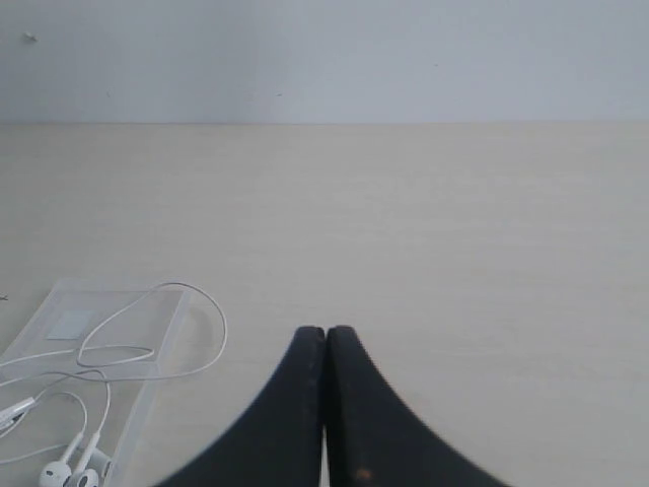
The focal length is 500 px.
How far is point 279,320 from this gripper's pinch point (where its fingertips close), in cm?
27.0

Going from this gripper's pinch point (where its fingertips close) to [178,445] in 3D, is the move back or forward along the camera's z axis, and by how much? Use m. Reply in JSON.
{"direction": "forward", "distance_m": 0.180}

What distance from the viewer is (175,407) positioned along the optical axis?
323 mm

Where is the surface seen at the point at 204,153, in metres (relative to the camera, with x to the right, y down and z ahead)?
(-0.152, -0.090, 0.640)

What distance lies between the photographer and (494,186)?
546mm

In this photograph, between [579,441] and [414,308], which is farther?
[414,308]

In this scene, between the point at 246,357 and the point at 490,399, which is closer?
the point at 490,399

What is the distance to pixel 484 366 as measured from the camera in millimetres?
342

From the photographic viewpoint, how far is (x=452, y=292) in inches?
15.94

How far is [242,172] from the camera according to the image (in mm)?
593

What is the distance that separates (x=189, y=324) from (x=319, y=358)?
0.309 m

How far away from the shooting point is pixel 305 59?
0.651 m

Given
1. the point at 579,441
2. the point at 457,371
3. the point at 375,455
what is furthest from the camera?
the point at 457,371

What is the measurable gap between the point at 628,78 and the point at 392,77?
11.50 inches

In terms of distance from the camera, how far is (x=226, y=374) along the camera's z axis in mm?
343

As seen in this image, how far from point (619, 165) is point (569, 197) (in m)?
0.107

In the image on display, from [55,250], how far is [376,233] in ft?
0.999

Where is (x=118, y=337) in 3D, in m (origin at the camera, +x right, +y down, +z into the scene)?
(-0.153, 0.085, 0.376)

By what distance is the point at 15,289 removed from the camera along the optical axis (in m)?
0.430

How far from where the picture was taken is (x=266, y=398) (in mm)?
84

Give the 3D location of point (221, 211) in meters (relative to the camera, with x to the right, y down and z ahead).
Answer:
(-0.106, -0.013, 0.521)

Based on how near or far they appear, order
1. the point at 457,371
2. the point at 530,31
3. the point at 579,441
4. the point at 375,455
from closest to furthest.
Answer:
the point at 375,455
the point at 579,441
the point at 457,371
the point at 530,31

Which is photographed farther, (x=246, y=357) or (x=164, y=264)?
(x=164, y=264)

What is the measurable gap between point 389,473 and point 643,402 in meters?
0.329

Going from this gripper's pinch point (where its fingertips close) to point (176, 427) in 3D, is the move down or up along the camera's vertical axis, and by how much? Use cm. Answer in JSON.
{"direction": "down", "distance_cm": 9.4}

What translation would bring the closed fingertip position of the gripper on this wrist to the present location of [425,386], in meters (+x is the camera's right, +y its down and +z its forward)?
(0.068, 0.074, 0.209)

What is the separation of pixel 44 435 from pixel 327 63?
0.513 m
